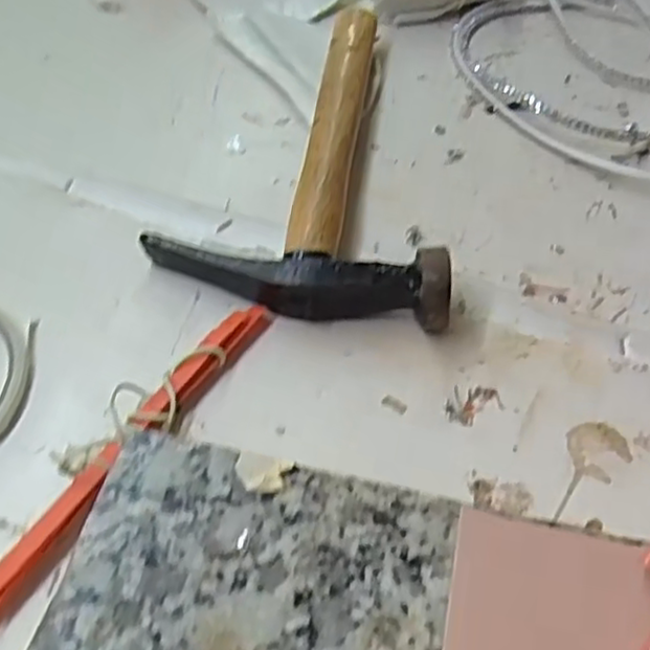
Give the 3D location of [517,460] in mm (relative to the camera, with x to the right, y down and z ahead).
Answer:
(76, 53, 290)

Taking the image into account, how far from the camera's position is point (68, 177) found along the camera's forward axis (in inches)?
15.26

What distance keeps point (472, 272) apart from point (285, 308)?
0.094 meters

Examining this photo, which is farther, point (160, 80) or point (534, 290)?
point (160, 80)

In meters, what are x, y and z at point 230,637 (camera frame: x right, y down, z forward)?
(-0.028, 0.094, 0.224)

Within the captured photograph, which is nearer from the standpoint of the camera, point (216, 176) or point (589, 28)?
point (216, 176)

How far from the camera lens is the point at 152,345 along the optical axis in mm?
319

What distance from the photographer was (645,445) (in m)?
0.295

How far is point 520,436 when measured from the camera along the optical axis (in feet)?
0.970

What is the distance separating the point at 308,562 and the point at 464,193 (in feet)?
0.736

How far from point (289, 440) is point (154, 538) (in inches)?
2.72

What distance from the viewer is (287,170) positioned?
1.290 ft

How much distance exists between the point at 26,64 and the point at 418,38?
24.9 cm

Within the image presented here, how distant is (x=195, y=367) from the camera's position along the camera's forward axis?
0.987ft

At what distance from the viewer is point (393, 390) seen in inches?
12.10

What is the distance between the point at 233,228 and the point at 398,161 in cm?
10.2

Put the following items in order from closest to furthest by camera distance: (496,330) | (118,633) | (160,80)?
(118,633) < (496,330) < (160,80)

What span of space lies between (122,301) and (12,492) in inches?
3.76

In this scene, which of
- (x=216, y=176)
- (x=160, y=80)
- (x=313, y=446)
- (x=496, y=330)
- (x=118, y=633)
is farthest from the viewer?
(x=160, y=80)

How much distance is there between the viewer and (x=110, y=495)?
25.0 cm

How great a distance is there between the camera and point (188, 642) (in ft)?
0.730

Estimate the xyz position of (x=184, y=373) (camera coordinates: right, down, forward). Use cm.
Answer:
(-5.7, 1.9, 30.0)
